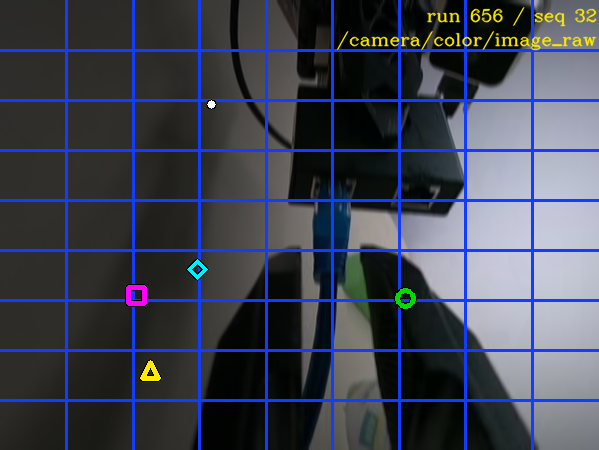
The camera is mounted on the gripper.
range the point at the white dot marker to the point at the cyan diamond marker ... 137 mm
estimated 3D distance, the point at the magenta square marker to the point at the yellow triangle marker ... 30 mm
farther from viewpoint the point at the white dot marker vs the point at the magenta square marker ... the point at the white dot marker
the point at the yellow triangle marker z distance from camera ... 144 mm
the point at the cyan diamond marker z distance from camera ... 195 mm
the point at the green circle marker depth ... 71 mm
